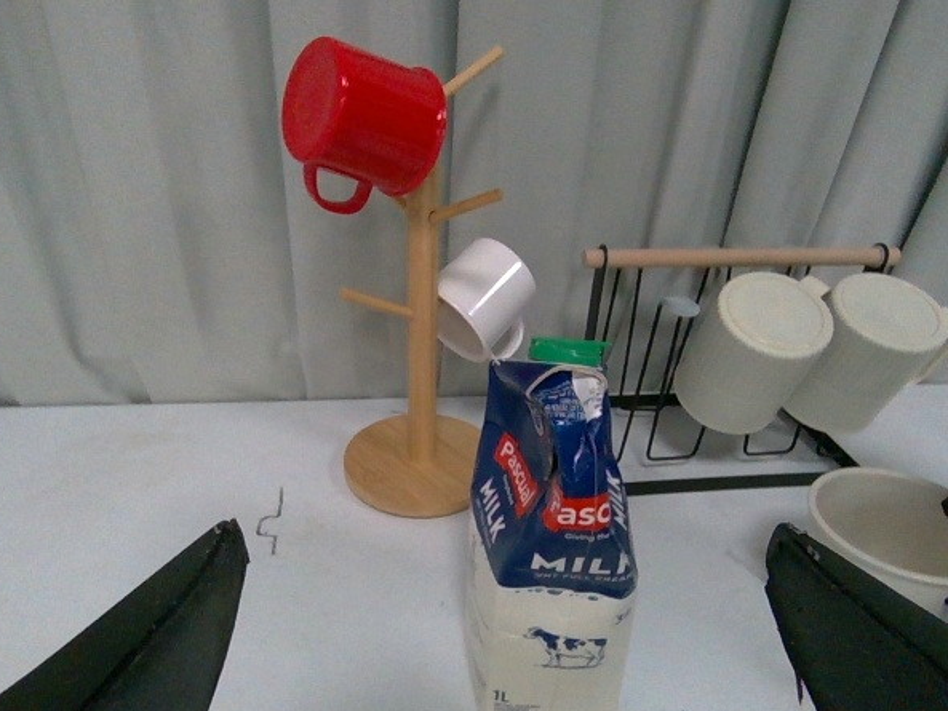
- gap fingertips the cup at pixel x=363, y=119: 288 mm
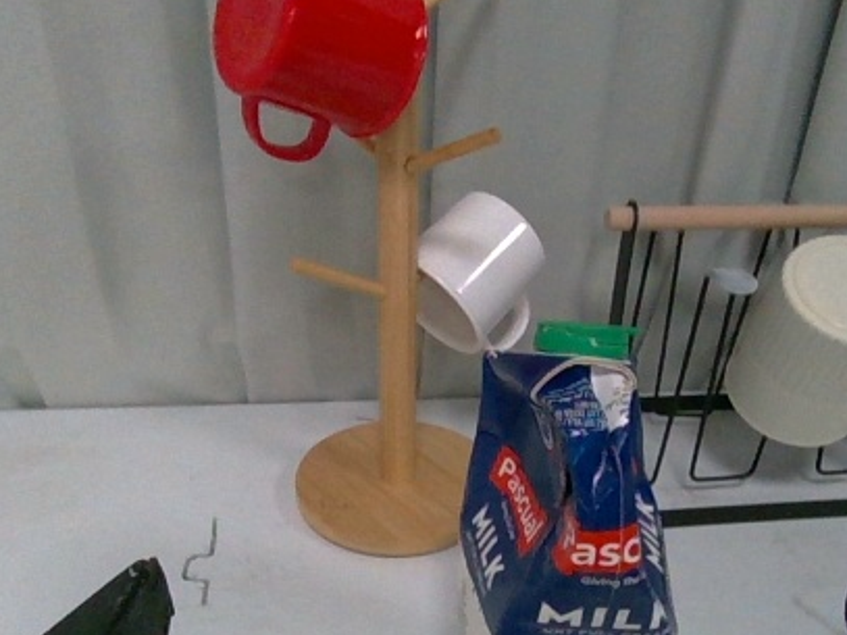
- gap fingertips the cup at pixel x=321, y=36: 289 mm
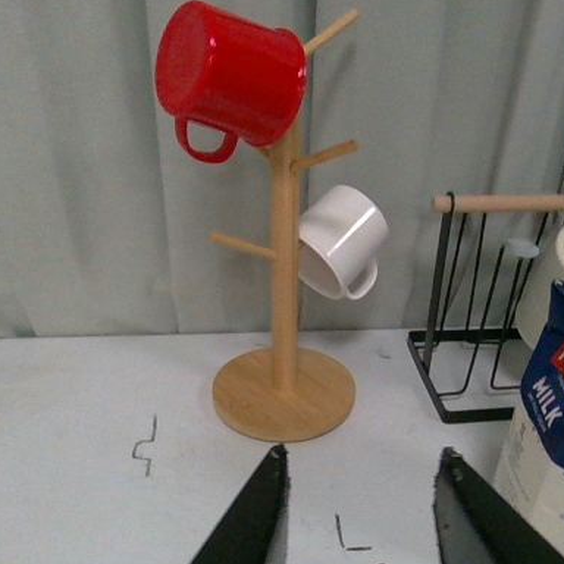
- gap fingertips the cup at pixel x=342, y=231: 368 mm
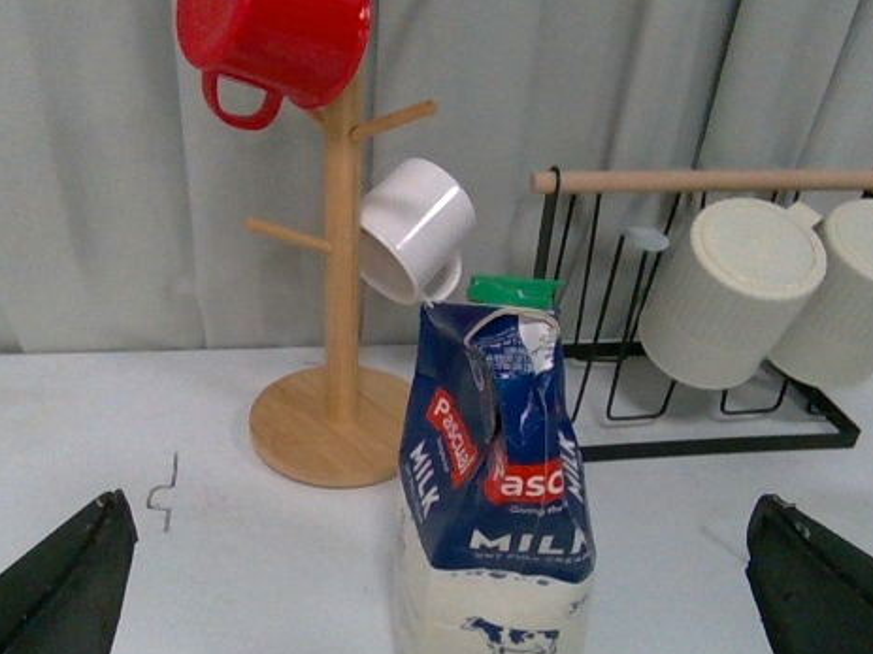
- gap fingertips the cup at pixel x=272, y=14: 288 mm
